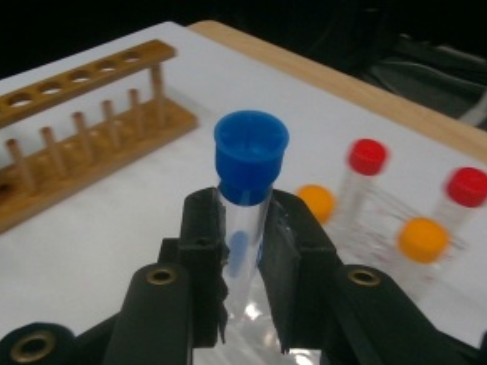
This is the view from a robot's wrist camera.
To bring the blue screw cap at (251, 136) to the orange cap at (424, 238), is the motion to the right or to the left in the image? right
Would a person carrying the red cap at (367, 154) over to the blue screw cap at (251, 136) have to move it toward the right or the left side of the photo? left
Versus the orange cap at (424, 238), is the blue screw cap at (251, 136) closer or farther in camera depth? closer
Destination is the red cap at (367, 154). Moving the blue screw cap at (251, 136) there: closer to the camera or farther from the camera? farther
